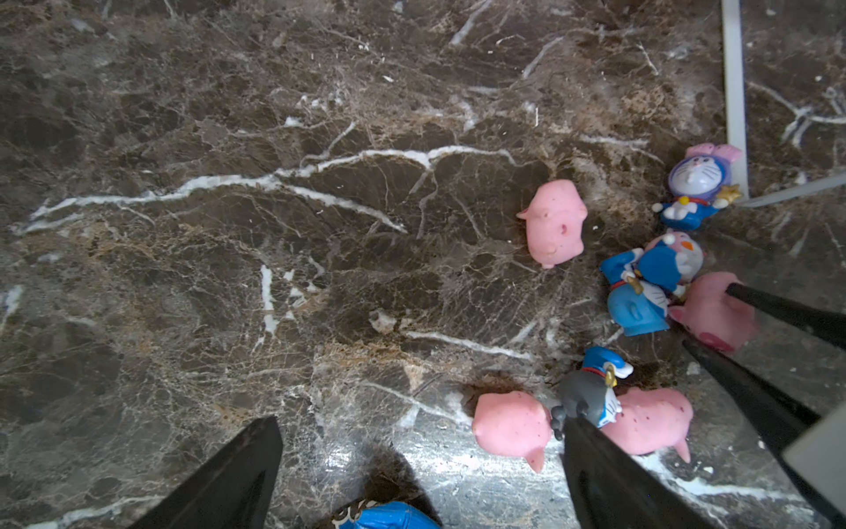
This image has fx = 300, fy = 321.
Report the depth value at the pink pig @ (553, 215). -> ~16.7 cm.
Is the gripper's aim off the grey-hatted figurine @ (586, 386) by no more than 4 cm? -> No.
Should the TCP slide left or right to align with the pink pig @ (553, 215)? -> Right.
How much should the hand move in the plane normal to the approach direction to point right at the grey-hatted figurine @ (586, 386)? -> Right: 9.1 cm, down: 4.0 cm.
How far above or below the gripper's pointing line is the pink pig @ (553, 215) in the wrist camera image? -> Up: 3.5 cm.
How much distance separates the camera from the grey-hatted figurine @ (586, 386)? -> ~16.1 cm.
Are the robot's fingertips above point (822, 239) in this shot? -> No.
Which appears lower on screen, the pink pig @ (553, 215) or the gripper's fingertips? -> The gripper's fingertips.
